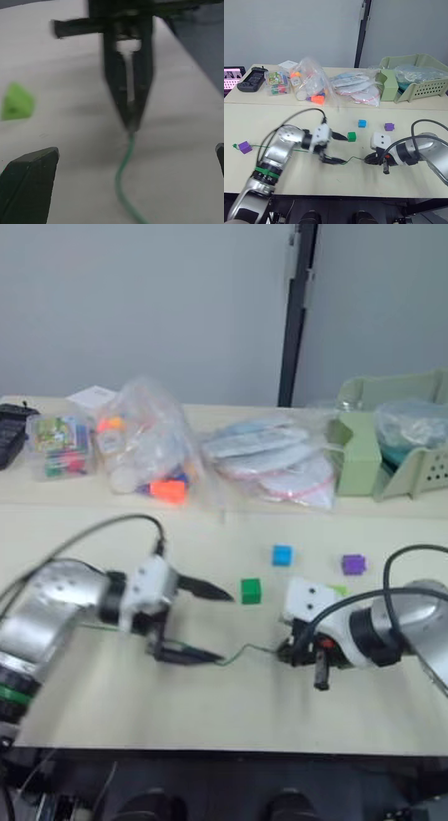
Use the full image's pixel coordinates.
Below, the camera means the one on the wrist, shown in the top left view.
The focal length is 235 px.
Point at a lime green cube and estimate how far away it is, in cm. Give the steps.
Position in the image: (18, 102)
Endpoints: (17, 82), (17, 119)
Apparent size = 119 - 82 = 37 px
Real size ≈ 4.0 cm
Depth = focal length · real size / apparent size = 235 · 4.0 / 37 = 25.4 cm
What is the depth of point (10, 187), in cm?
6.4
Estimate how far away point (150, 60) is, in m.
0.153
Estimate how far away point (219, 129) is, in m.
0.202
